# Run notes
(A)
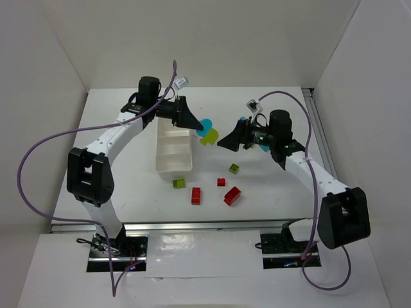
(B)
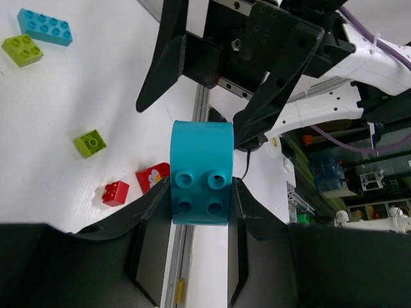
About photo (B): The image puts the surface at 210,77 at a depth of 26.6 centimetres.
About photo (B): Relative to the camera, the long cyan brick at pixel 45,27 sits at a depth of 36.2 centimetres.
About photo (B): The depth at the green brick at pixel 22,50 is 32.7 centimetres.
